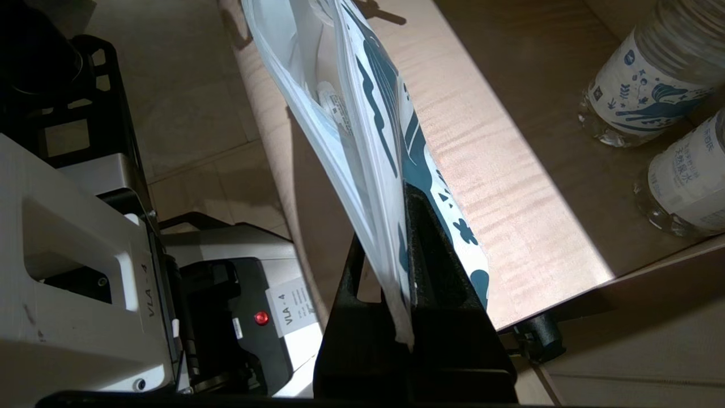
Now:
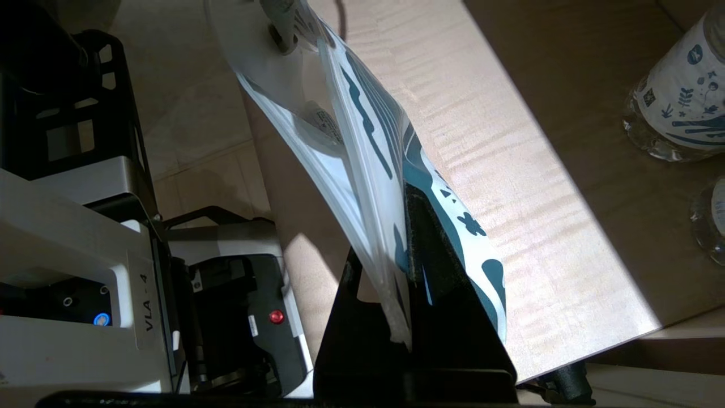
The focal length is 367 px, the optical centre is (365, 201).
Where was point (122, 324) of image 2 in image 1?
[128, 308]
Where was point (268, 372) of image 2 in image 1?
[250, 377]
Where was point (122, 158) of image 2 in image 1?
[119, 156]
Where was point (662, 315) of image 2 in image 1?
[615, 268]
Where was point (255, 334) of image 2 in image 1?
[239, 336]
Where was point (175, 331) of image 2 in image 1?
[175, 319]
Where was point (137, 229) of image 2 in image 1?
[136, 222]
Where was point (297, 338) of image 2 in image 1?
[282, 338]
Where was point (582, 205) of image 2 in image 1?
[549, 182]
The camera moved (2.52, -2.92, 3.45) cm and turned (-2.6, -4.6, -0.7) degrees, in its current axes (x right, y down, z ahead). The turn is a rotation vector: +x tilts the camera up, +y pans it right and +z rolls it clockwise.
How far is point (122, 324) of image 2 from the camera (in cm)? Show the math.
Same point in image 1: (128, 308)
Lens distortion: small
Without the rotation = (128, 308) rotated by (2.6, 4.6, 0.7) degrees = (169, 283)
Shift in x = 169 - 122 = 47 px
Pixels from centre = 169 - 365 = -196 px
Depth = (focal length * move right - pixels from centre * move ahead) / shift = (367 * 2.52 - (-196) * 3.45) / 47 = (924.84 - (-676.2)) / 47 = 1601.04 / 47 = 34.1 cm
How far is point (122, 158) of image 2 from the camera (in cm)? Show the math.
Same point in image 1: (119, 156)
Lens distortion: small
Without the rotation = (119, 156) rotated by (2.6, 4.6, 0.7) degrees = (159, 139)
Shift in x = 159 - 122 = 37 px
Pixels from centre = 159 - 365 = -206 px
Depth = (focal length * move right - pixels from centre * move ahead) / shift = (367 * 2.52 - (-206) * 3.45) / 37 = (924.84 - (-710.7)) / 37 = 1635.54 / 37 = 44.2 cm
